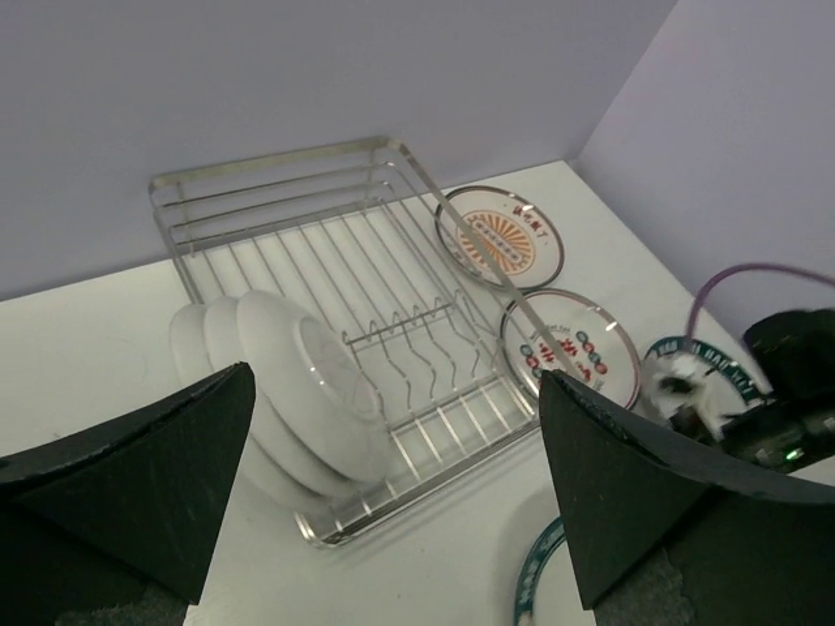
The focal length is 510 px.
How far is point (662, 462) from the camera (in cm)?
8.0
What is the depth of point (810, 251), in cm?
69.7
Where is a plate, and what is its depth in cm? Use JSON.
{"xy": [519, 238], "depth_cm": 77.2}
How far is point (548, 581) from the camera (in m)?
0.500
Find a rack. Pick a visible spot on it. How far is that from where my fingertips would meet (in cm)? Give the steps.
Where the fingertips would meet: at (395, 377), depth ≈ 14.9 cm
Rack: at (326, 227), depth ≈ 67.3 cm
Forward = object depth − fingertip depth = 67.3 − 14.9 = 52.4 cm
Right of the fingertips ≈ -11.1 cm
Down from the fingertips ≈ -13.4 cm
Distance = √(forward² + right² + down²) = √(52.4² + (-11.1)² + (-13.4)²) = 55.2 cm
